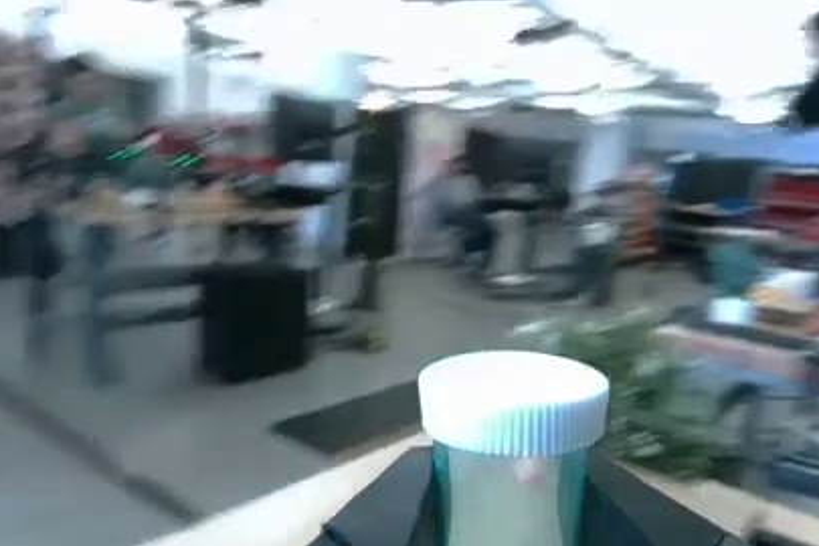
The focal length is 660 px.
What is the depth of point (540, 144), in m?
5.20
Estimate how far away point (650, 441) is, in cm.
47.0
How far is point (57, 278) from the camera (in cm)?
362.1
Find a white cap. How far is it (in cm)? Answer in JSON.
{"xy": [514, 403], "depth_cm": 9.2}
